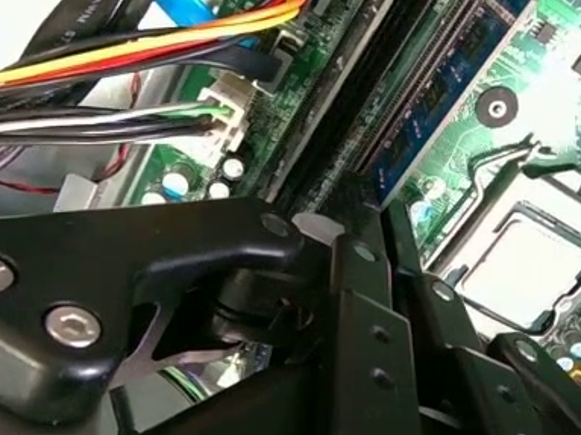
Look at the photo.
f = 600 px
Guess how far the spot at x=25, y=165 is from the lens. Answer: That's 8.1 inches.
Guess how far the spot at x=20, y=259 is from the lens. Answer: That's 3.2 inches.
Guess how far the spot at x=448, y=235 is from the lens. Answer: That's 7.3 inches.
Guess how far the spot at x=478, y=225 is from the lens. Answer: That's 7.1 inches.
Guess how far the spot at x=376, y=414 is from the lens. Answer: That's 3.0 inches.
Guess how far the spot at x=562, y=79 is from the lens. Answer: That's 6.5 inches.
